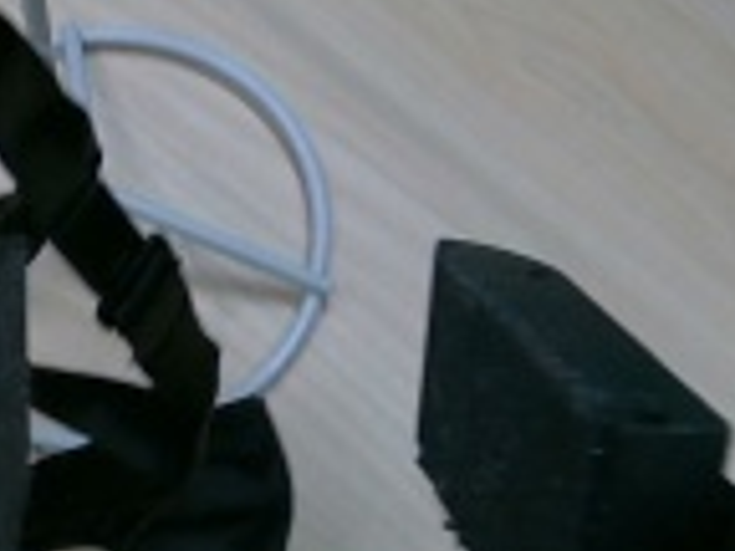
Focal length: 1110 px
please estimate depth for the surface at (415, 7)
~37.2 cm

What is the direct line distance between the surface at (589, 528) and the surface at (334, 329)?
~24.7 cm

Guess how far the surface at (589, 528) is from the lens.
~7.8 cm

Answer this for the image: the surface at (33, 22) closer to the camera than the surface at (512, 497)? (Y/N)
N

